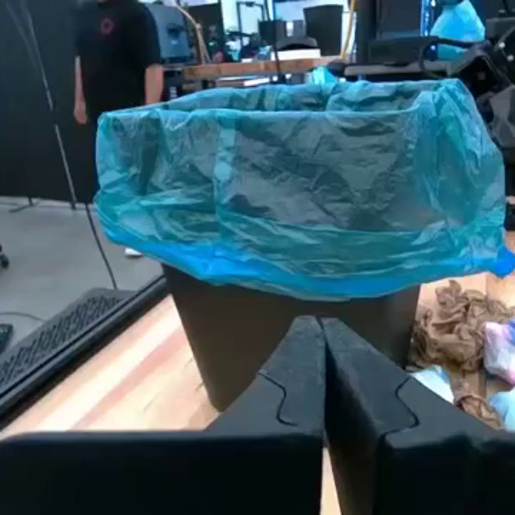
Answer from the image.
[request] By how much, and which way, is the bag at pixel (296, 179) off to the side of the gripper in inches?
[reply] That's 0.2 inches left.
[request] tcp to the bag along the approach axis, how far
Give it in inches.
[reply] Estimated 4.5 inches.
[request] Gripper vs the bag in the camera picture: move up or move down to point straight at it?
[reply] Shift up.
